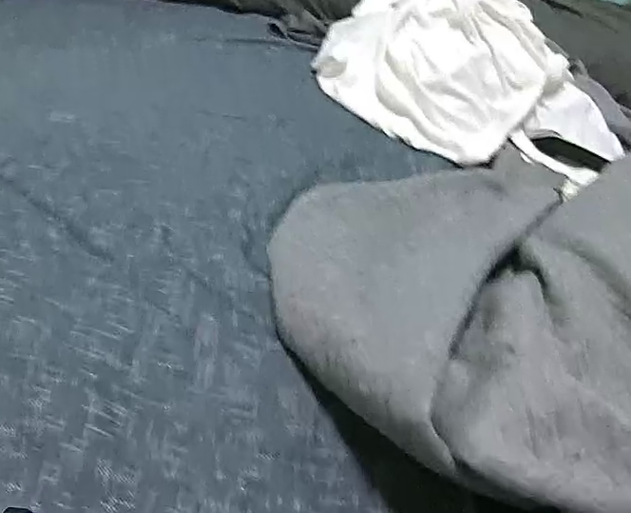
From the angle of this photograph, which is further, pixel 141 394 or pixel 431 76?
pixel 431 76

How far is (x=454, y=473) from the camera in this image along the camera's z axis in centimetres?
23.2

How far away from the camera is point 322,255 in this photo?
1.190 feet

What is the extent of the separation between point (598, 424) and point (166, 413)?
0.203 meters

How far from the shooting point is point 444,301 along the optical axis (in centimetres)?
31.2

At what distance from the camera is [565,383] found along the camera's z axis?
10.38 inches

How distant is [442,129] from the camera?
61.0 cm

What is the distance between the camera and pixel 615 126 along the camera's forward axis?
74.2 cm

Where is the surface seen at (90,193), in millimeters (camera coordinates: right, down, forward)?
(-155, -47, 392)

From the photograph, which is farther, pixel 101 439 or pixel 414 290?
pixel 414 290

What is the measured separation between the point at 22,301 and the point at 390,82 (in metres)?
0.476

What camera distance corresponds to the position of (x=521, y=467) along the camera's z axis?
21.9 centimetres

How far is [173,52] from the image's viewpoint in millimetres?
669

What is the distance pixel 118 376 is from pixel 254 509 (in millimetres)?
94

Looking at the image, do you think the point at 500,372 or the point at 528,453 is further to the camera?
the point at 500,372

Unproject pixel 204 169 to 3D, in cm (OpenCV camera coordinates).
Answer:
(-8.5, -6.8, 45.3)

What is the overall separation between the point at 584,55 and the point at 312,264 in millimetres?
780

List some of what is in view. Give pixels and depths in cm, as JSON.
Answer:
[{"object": "white garment", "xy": [449, 71], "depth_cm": 62.8}]
